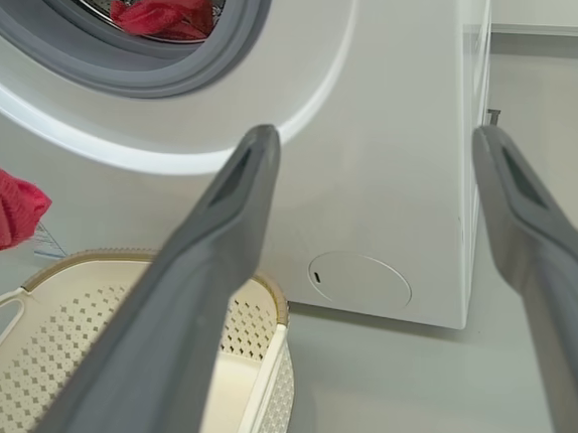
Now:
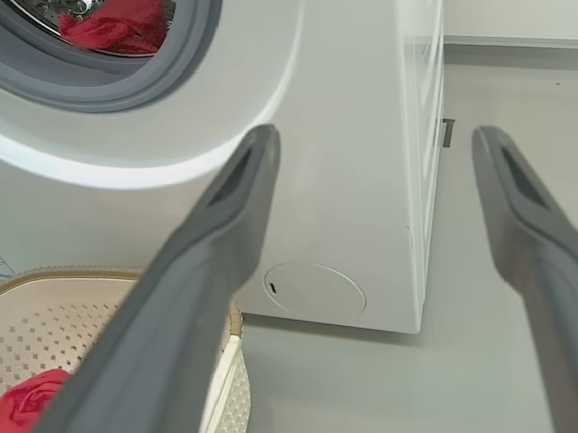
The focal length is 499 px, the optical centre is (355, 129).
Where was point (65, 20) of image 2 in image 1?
[116, 6]
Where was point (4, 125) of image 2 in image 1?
[56, 109]
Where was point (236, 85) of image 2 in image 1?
[285, 71]
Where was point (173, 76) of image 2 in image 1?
[223, 62]
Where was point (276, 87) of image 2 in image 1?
[326, 74]
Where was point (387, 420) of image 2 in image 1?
[429, 415]
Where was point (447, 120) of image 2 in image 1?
[492, 111]
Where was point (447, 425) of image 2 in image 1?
[492, 423]
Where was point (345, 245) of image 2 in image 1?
[392, 236]
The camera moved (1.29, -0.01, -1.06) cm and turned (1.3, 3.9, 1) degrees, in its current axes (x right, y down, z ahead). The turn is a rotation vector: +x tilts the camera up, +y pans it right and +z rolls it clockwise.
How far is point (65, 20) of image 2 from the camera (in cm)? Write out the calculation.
Match in image 1: (116, 6)
Lens distortion: small
With the camera's turn undone = (116, 6) rotated by (-1.3, -3.9, -1) degrees = (72, 18)
Shift in x = 72 − 65 = 7 px, too small to triangulate
Depth by eye ≈ 49.4 cm
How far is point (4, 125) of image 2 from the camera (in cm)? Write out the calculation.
Match in image 1: (56, 109)
Lens distortion: small
With the camera's turn undone = (56, 109) rotated by (-1.3, -3.9, -1) degrees = (8, 125)
Shift in x = 8 − 4 = 4 px, too small to triangulate
Depth by eye ≈ 47.7 cm
